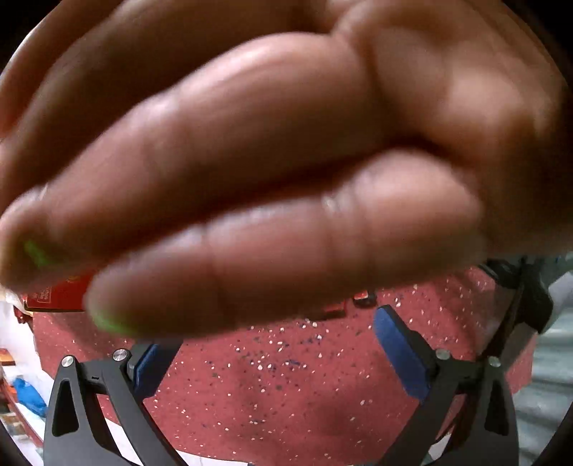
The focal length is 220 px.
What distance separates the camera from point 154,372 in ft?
0.223

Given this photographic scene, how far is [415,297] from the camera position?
15.4cm

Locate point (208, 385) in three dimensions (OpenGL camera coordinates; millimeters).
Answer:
(-57, -111, -142)

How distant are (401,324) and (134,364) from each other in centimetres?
11.3

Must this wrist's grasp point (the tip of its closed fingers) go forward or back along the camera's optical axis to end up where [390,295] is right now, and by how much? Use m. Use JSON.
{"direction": "forward", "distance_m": 0.025}

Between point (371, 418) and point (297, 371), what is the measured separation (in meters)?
0.084

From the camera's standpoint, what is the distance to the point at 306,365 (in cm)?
14.5

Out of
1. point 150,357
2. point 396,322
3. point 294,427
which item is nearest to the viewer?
point 150,357

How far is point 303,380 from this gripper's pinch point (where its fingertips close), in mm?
70

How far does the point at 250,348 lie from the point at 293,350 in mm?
32

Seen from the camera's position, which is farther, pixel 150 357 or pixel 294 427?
pixel 294 427

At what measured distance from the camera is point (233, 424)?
5.23 inches

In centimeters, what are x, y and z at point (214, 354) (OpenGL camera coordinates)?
(-5.1, -8.4, -14.8)

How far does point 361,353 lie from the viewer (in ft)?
0.478

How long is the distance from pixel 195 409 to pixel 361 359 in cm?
14.3

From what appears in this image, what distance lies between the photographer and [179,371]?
14.4 centimetres

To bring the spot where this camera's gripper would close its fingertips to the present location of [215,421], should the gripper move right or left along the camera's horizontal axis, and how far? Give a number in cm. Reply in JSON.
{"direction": "left", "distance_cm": 5.4}

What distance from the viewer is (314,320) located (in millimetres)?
153

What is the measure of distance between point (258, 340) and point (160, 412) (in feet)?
0.408

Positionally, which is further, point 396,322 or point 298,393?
point 298,393

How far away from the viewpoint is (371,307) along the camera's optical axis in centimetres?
15.4

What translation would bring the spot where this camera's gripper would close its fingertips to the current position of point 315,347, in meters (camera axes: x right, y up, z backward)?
(0.025, -0.041, -0.018)

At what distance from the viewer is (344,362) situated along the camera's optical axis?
145 mm

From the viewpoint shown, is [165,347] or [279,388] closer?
[165,347]

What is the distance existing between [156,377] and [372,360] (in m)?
0.149

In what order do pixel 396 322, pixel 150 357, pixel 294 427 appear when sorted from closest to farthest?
pixel 150 357, pixel 396 322, pixel 294 427

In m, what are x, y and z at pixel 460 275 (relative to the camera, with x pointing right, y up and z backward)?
(0.168, -0.029, -0.155)
